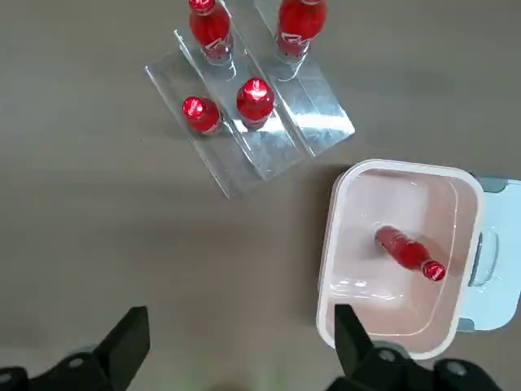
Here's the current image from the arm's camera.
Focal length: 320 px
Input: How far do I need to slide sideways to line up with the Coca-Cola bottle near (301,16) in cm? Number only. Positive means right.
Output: 4.8
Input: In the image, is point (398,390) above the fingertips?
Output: no
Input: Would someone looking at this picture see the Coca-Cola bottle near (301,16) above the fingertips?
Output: yes
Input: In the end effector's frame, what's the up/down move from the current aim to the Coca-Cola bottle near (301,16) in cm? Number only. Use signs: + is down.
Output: -21.7
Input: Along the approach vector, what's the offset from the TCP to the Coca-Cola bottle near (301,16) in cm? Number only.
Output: 18.9
